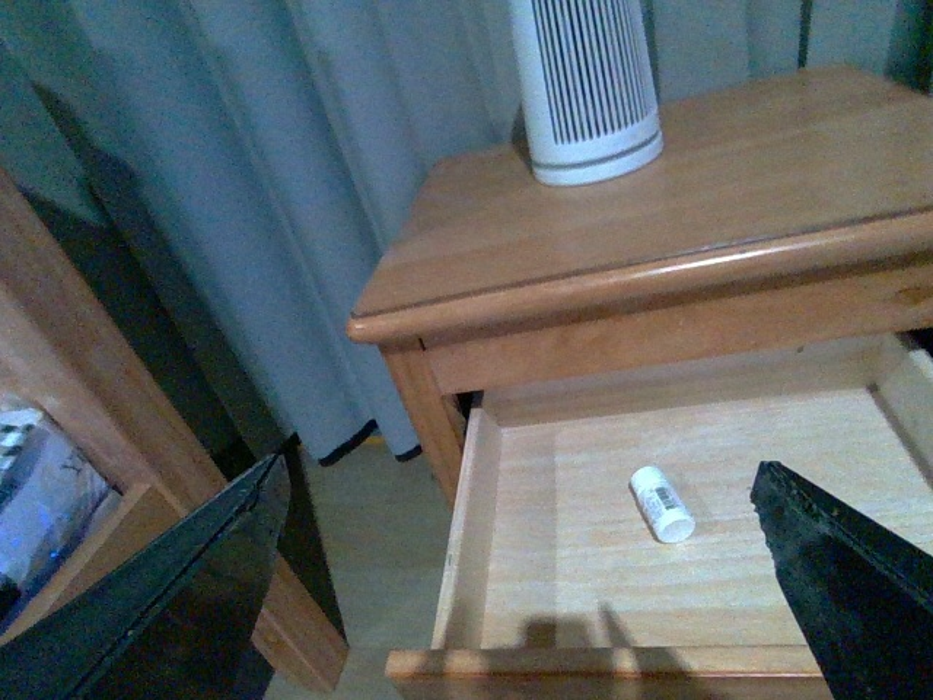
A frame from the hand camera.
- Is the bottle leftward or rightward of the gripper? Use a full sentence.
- The bottle lies to the gripper's right.
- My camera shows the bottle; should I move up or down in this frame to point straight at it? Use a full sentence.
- In this camera frame, the fingers aim at the bottle once they move down.
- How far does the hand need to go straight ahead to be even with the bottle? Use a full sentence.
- Moving straight along its axis, the tool tip reaches the level of the bottle after 9.7 inches.
